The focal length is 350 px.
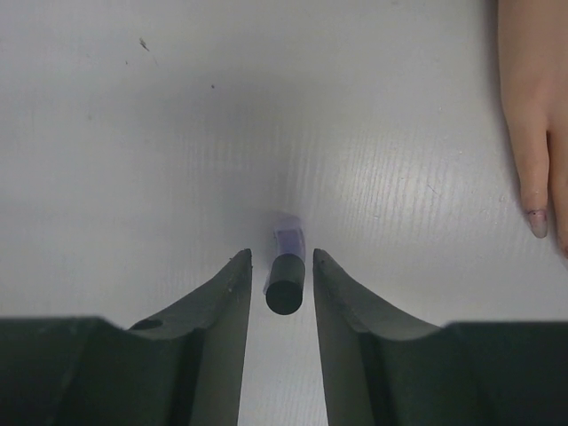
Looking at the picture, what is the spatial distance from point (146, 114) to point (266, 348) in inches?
6.08

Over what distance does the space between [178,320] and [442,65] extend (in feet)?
0.592

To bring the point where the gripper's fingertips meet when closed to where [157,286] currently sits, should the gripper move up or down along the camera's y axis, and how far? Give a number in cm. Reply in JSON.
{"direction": "down", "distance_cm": 2.4}

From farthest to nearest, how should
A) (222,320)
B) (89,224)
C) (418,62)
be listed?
1. (89,224)
2. (418,62)
3. (222,320)

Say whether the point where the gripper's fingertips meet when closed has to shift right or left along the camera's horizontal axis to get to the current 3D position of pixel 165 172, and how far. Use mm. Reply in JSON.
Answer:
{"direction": "left", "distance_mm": 67}

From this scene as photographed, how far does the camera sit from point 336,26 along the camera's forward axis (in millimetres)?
180

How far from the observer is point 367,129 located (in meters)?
0.188

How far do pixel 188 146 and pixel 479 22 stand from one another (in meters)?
0.166

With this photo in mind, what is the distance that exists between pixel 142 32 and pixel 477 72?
180mm

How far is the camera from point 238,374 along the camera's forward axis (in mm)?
96

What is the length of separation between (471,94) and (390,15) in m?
0.059

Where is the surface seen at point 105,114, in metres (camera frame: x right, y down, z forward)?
(-0.102, -0.058, 0.194)

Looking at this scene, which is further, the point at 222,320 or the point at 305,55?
the point at 305,55

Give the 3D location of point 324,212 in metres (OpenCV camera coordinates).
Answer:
(0.022, -0.003, 0.197)

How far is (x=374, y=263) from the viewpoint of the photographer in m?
0.200

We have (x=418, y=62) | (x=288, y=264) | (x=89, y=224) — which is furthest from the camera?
(x=89, y=224)

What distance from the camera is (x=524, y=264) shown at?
196 millimetres

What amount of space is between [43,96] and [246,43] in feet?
0.392

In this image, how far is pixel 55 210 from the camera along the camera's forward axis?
0.674 feet

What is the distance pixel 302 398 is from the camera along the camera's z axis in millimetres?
218

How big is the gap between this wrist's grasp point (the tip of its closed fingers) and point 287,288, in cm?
2.2

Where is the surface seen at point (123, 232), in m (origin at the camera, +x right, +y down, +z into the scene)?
(-0.096, 0.009, 0.205)

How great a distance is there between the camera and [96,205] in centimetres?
20.4

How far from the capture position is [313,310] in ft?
0.679

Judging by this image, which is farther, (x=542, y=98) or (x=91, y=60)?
(x=91, y=60)

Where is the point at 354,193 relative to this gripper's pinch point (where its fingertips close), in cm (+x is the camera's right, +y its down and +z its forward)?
(4.0, -3.1, 4.5)

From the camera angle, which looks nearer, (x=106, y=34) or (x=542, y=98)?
(x=542, y=98)
